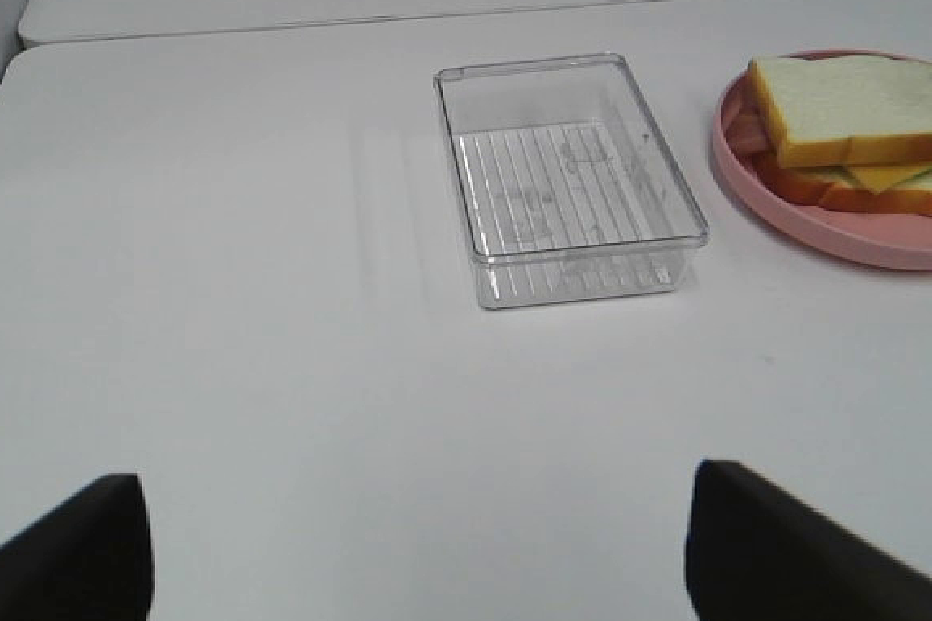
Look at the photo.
what is distance of the plate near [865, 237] to the camera
[A] 469 mm
[B] 273 mm
[C] 806 mm
[D] 159 mm
=> [A] 469 mm
How far left/right must the TCP travel to sit in line with the plate?
[A] left: 269 mm
[B] right: 269 mm
=> [B] right: 269 mm
